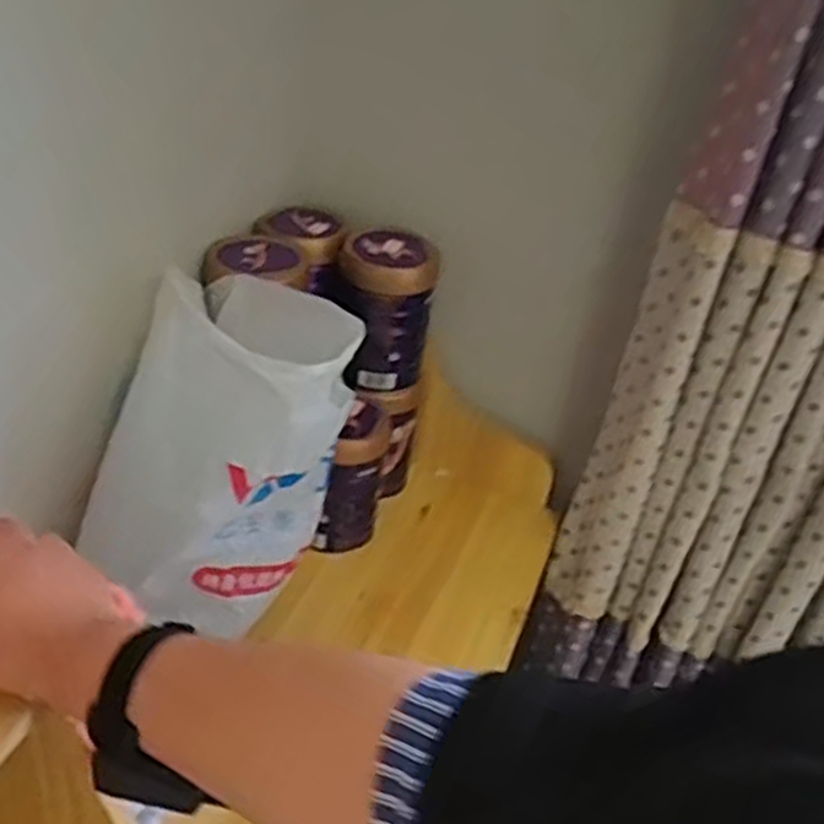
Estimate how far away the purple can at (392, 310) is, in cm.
122.6
